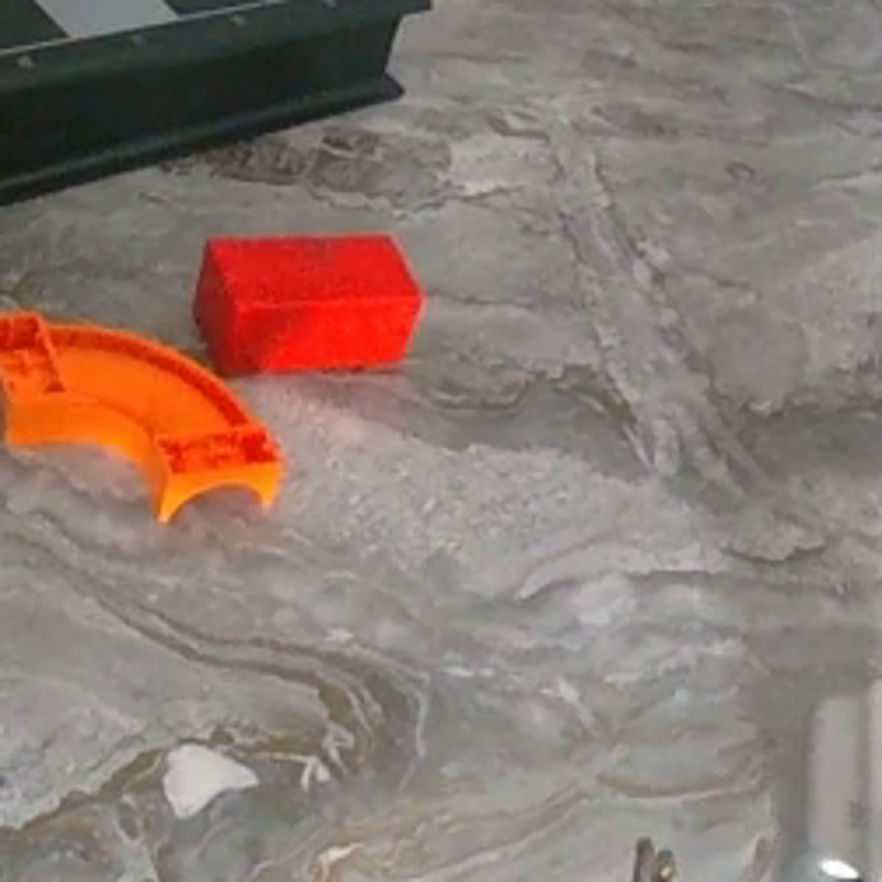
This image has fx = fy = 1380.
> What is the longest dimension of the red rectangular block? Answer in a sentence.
In the real world, the longest dimension of the red rectangular block is about 0.067m.
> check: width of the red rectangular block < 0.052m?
yes
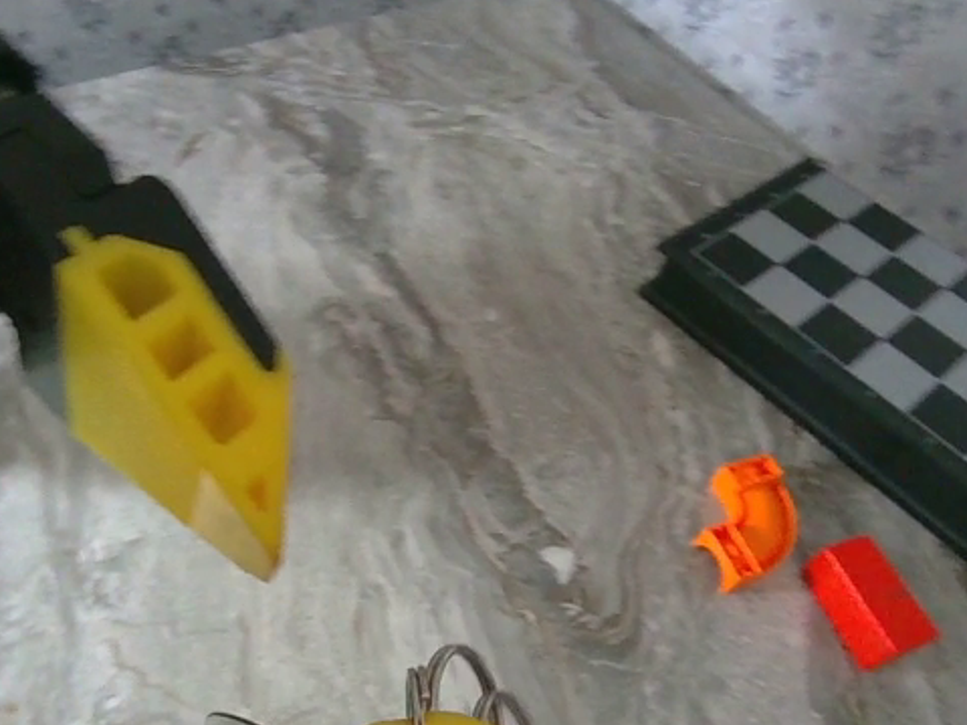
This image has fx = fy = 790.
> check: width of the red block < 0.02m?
no
